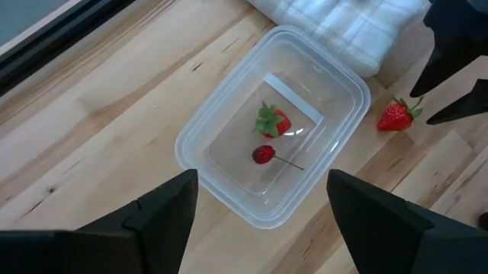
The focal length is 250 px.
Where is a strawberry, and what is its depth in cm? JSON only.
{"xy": [273, 124], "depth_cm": 24.5}
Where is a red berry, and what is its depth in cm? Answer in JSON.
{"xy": [263, 153], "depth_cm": 26.6}
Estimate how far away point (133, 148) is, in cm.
26.4
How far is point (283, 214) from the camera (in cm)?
21.6
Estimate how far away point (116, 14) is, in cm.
28.1
